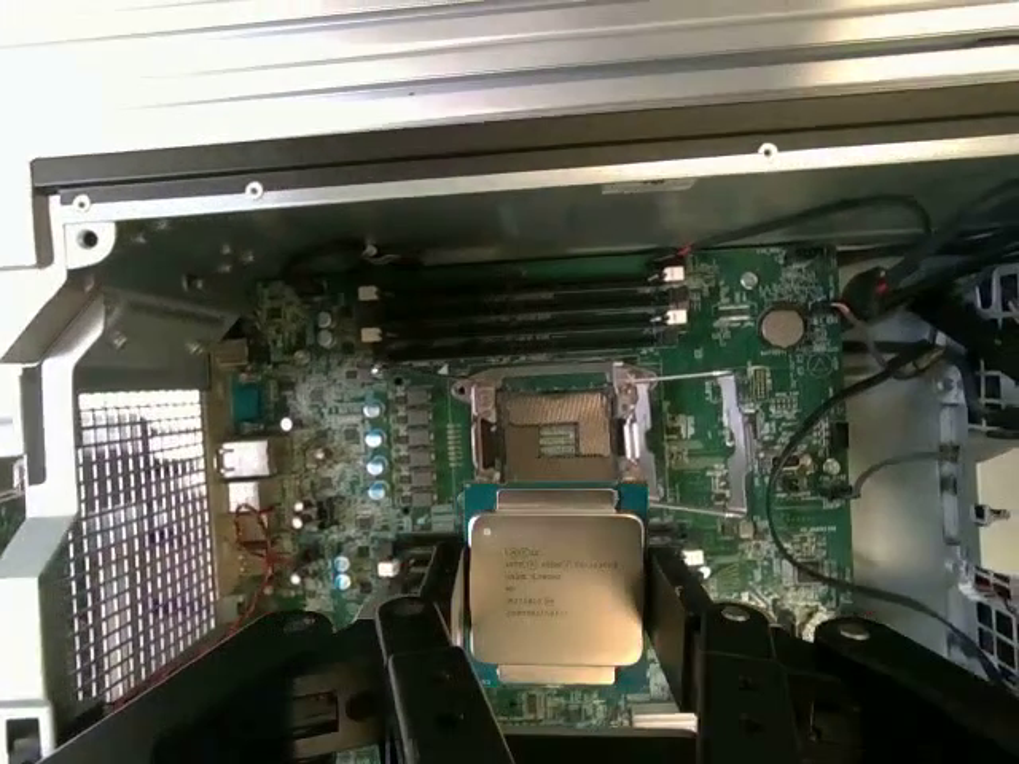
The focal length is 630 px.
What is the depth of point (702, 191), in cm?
21.9
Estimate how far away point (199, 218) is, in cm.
18.0
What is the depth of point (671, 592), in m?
0.123
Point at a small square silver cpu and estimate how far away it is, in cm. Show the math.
Location: (558, 580)
Endpoints: (470, 589), (642, 589)
Span in the image = 642 - 470 = 172 px
Real span: about 3.8 cm
Distance = focal length * real span / span in the image = 630 * 3.8 / 172 = 13.9 cm
